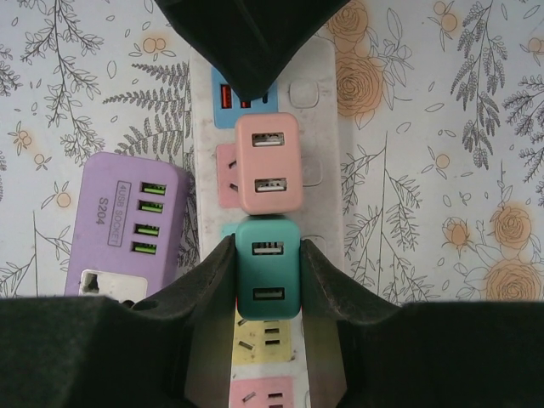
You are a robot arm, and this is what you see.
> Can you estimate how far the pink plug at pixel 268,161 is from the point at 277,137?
1.1 cm
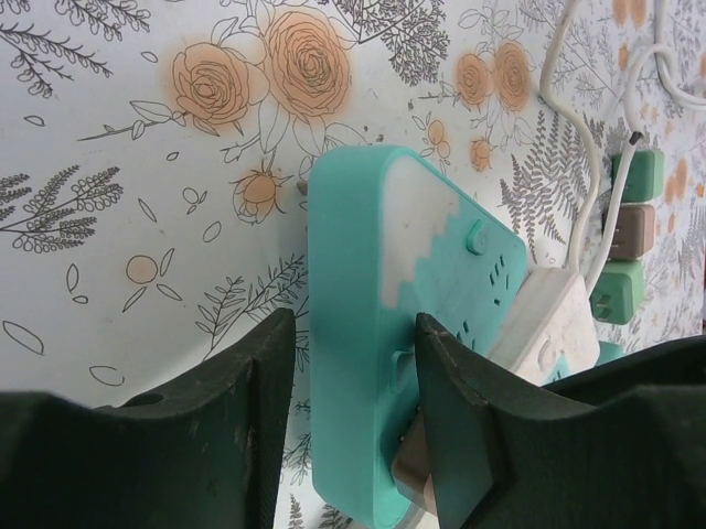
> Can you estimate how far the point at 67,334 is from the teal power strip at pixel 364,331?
8.7 cm
